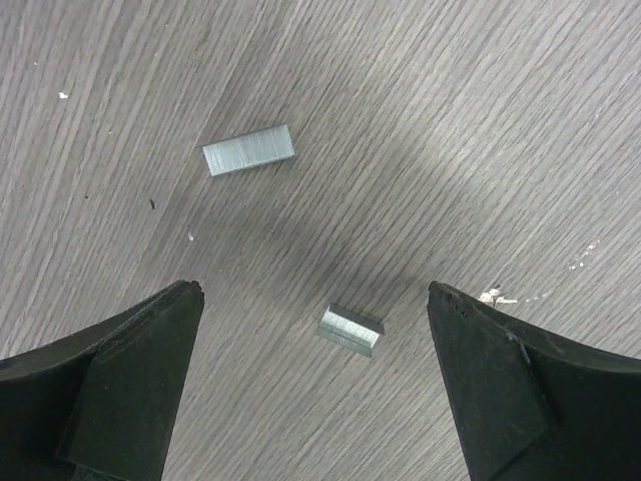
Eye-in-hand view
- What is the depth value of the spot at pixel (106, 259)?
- Around 17.0 centimeters
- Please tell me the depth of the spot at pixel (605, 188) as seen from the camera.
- Around 14.2 centimeters
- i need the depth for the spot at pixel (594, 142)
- Around 13.7 centimeters
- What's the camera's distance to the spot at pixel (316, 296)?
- Around 16.6 centimeters
